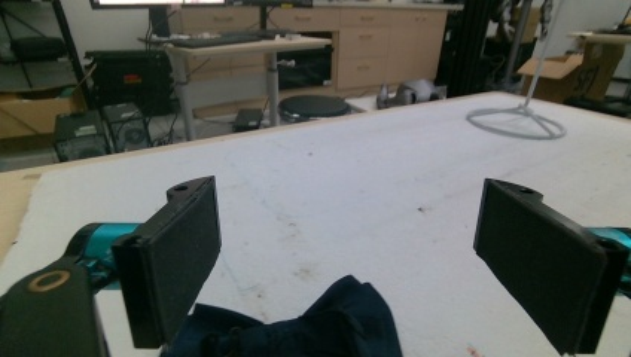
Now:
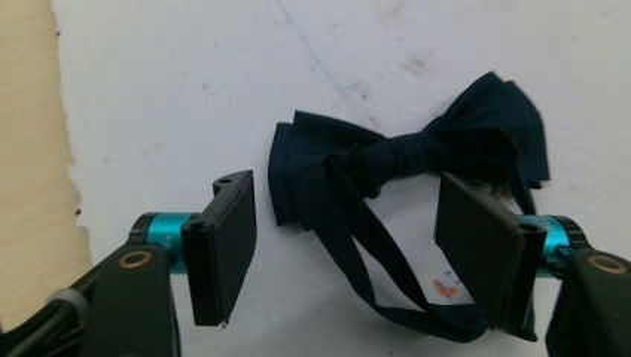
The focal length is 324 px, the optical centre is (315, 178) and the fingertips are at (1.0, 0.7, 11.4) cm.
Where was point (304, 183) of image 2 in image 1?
out of view
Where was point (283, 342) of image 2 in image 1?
out of view
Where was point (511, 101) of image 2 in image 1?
[365, 297]
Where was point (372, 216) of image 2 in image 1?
out of view
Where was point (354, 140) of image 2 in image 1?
[237, 323]
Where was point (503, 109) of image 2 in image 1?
[358, 302]
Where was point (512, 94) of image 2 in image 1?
[367, 292]
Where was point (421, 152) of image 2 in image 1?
[290, 335]
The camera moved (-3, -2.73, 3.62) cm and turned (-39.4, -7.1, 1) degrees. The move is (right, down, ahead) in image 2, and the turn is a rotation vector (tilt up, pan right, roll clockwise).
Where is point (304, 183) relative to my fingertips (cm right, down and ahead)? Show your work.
In image 1: out of view, so can't triangulate
Depth ≈ 11.7 cm
Right of the camera = (x - centre x) × depth / focal length = (304 - 315) × 11.7 / 324 = -0.4 cm
Down from the camera = (y - centre y) × depth / focal length = (183 - 178) × 11.7 / 324 = 0.2 cm
From the fingertips = (right, down, depth) - fingertips = (-0.4, 0.2, 11.7) - (1.0, 0.7, 11.4) = (-1.4, -0.5, 0.3) cm
Between the fingers? maybe
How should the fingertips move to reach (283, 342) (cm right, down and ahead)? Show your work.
In image 1: out of view, so can't triangulate
Depth ≈ 12.5 cm
Right of the camera = (x - centre x) × depth / focal length = (283 - 315) × 12.5 / 324 = -1.2 cm
Down from the camera = (y - centre y) × depth / focal length = (342 - 178) × 12.5 / 324 = 6.3 cm
From the fingertips = (right, down, depth) - fingertips = (-1.2, 6.3, 12.5) - (1.0, 0.7, 11.4) = (-2.2, 5.6, 1.1) cm
Between the fingers? no
